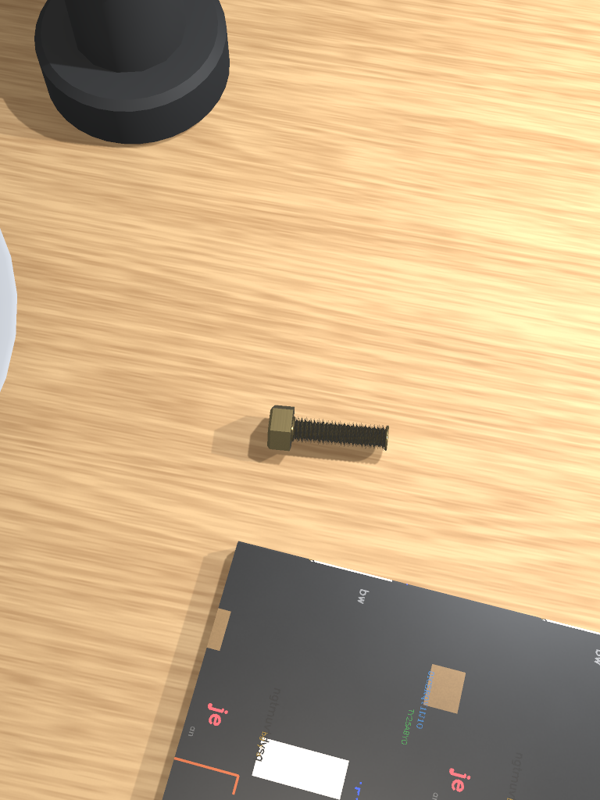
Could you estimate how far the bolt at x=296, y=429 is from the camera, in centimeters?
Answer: 54.0 cm.
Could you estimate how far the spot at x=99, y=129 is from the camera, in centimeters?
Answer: 60.4 cm.
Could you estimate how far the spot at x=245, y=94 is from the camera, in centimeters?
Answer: 62.7 cm.
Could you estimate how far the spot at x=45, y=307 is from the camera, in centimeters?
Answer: 57.9 cm.
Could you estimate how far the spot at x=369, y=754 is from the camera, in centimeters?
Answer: 48.8 cm.
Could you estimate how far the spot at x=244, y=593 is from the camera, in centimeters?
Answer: 51.4 cm.
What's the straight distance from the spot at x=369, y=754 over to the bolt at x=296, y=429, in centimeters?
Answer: 14.3 cm.
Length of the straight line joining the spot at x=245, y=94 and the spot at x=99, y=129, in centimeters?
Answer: 7.9 cm.
